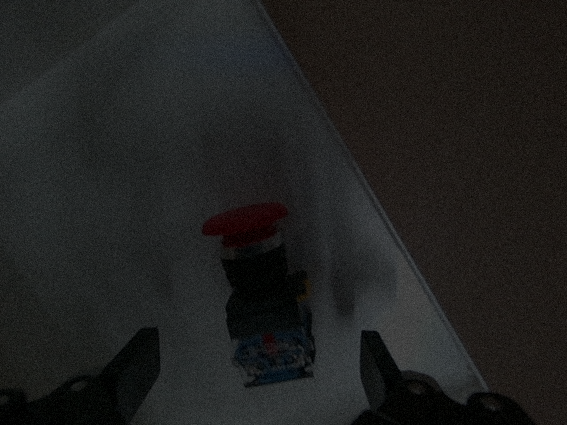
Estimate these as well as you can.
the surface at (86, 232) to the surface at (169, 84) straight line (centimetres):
9.0
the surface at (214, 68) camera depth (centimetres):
16.1
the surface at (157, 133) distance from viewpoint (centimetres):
17.0
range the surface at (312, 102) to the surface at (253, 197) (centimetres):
5.3
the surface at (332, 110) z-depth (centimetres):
29.3
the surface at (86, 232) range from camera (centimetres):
18.2
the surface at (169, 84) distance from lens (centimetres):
16.5
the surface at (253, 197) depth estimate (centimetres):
16.8
